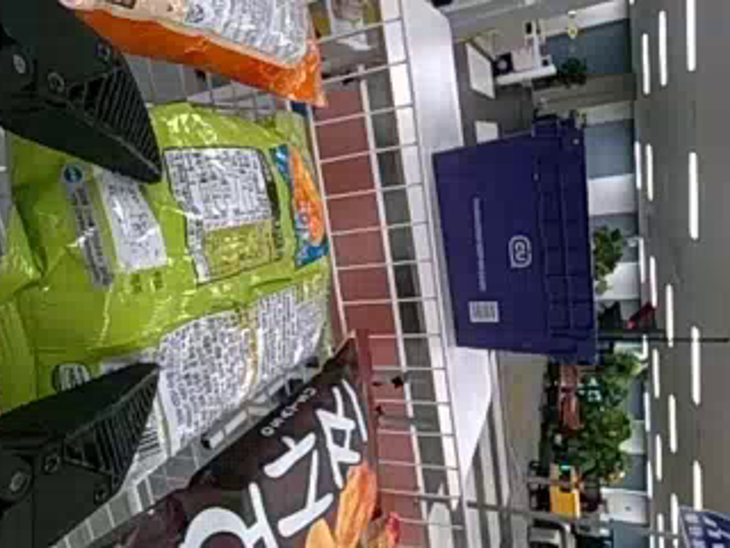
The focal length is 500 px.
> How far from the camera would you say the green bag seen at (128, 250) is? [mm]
169 mm
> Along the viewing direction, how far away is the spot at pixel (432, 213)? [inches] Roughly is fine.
46 in
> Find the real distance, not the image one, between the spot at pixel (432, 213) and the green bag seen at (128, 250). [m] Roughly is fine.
1.03 m
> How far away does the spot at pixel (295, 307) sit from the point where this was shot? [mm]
301 mm
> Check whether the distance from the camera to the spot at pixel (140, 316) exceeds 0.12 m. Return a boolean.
True
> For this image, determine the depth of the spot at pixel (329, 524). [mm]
272 mm
